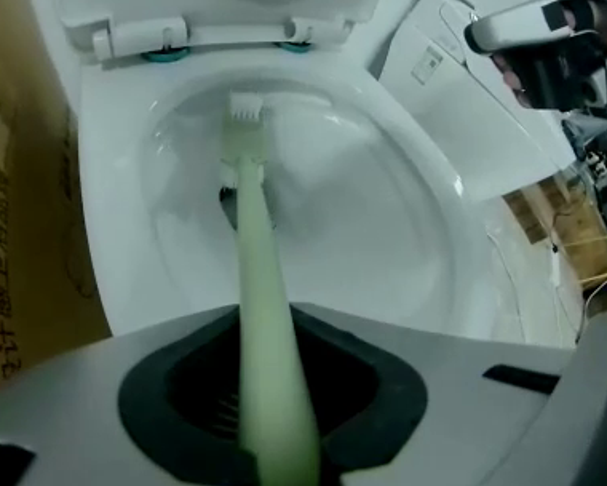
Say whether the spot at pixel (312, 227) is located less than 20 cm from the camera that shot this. No
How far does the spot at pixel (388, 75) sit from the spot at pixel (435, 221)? 67 cm
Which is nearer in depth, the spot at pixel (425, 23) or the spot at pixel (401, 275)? The spot at pixel (401, 275)
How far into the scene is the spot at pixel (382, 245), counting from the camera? 31 cm
